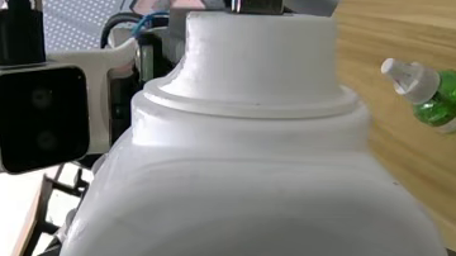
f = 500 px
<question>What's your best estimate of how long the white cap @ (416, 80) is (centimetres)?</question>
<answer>The physical length of the white cap @ (416, 80) comes to roughly 4.6 centimeters.</answer>
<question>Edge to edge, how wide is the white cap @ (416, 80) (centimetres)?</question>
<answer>In reality, the white cap @ (416, 80) is 2.6 centimeters wide.</answer>
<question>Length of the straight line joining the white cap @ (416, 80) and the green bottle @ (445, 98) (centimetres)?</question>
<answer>Between the white cap @ (416, 80) and the green bottle @ (445, 98), the distance is 2.9 centimeters.</answer>
